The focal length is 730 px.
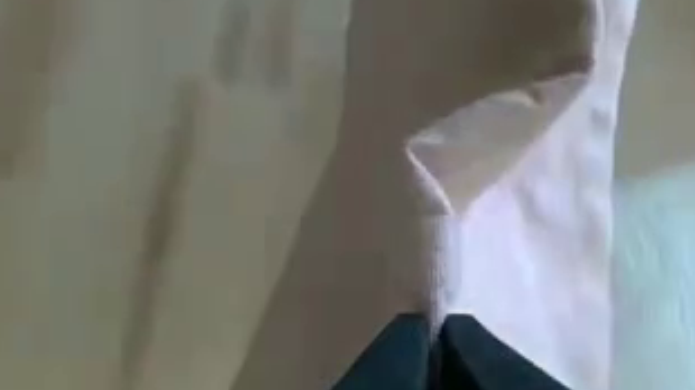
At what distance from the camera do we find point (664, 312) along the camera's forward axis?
248mm

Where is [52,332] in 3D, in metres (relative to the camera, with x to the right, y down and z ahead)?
(-0.108, 0.051, 0.268)

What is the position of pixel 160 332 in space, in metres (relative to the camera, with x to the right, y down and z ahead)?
(-0.068, 0.050, 0.264)

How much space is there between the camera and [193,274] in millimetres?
270

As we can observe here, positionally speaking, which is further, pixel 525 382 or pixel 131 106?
pixel 131 106

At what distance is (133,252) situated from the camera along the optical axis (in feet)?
0.904

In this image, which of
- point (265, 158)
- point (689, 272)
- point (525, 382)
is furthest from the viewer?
point (265, 158)

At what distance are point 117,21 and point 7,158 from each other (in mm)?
72

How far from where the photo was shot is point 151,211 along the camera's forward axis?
281 mm

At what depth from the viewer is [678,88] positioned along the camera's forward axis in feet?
0.909

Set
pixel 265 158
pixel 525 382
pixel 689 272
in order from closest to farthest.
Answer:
pixel 525 382 < pixel 689 272 < pixel 265 158

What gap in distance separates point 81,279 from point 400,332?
20.8 centimetres

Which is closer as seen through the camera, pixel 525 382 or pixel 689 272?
pixel 525 382

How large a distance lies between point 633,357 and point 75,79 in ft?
0.792

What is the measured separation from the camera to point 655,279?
0.828 ft

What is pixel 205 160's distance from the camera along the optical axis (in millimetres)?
286

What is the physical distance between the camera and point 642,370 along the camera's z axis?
0.242 m

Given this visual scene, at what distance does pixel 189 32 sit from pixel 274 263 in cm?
10.7

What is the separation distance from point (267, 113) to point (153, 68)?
0.053 meters

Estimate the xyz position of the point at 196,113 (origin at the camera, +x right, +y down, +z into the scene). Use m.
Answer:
(-0.060, -0.032, 0.293)

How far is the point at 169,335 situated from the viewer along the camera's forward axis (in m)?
0.263

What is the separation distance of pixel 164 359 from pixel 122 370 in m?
0.016
